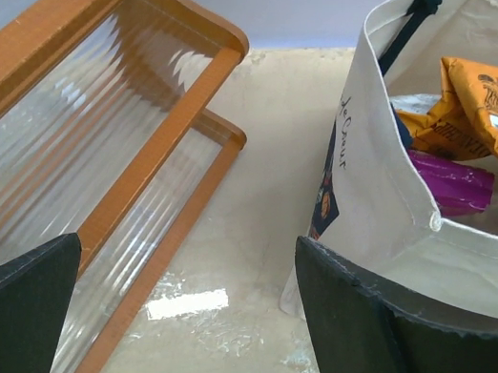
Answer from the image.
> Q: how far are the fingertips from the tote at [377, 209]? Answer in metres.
0.165 metres
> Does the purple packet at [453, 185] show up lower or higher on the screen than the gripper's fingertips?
higher
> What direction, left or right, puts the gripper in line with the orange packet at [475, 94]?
right
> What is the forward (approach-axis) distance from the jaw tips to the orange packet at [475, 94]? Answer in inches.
6.1 inches
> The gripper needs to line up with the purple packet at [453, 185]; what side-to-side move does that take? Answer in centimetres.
24.2 centimetres right
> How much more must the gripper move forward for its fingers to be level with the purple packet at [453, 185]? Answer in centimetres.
14.7 centimetres
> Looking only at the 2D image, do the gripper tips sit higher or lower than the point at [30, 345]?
higher
